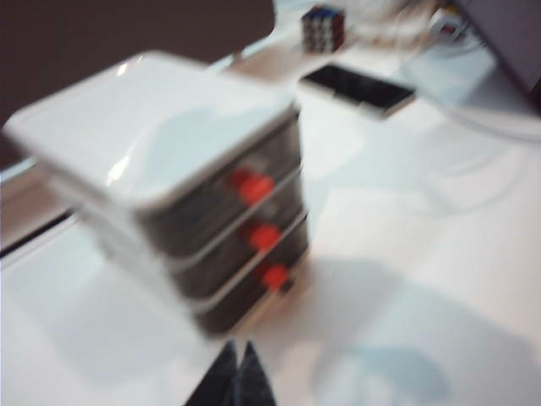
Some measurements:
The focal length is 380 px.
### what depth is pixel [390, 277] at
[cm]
Looks like 32.6 centimetres.

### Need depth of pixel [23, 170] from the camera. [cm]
Pixel [23, 170] sits about 50.7 centimetres away.

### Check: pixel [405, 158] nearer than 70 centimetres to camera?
Yes.

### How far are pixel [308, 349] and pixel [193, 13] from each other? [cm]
51.0 centimetres or so.

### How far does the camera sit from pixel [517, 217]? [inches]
Somewhere near 14.1 inches.

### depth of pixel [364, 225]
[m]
0.373 metres from the camera.

